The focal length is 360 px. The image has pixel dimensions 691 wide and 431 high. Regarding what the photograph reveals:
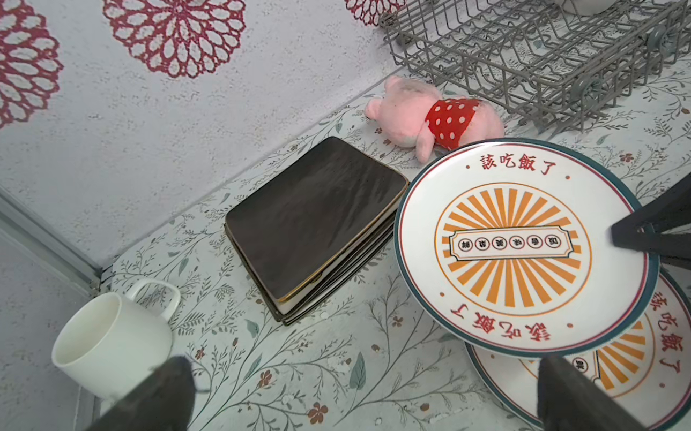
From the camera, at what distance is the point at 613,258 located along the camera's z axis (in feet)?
0.797

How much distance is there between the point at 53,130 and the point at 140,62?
0.164m

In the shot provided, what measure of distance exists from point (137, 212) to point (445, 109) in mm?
588

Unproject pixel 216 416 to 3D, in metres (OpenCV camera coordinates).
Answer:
(-0.131, 0.192, 0.409)

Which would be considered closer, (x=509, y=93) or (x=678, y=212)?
(x=678, y=212)

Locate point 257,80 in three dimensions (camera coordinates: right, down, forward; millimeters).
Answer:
(-169, -244, 679)

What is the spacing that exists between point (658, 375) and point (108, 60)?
2.488 feet

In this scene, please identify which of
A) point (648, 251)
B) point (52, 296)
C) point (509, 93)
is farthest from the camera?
point (52, 296)

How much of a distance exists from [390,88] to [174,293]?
0.412 m

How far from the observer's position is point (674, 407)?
0.251m

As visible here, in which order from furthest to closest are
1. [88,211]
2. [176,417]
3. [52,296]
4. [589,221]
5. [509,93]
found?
[88,211] > [52,296] > [509,93] > [589,221] > [176,417]

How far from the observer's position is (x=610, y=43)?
1.733 feet

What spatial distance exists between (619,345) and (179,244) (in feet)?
2.006

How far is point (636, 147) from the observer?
15.81 inches

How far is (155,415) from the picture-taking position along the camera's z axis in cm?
8.4

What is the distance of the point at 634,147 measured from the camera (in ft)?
1.317

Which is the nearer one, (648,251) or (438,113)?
(648,251)

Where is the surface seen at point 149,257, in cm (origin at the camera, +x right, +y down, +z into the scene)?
(-32.8, 6.1, 64.5)

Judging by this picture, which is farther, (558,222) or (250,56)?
(250,56)

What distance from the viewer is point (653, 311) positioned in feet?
0.957

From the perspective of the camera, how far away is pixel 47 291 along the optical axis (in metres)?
0.625

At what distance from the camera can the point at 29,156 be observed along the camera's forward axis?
591 millimetres

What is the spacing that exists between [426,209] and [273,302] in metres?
0.198
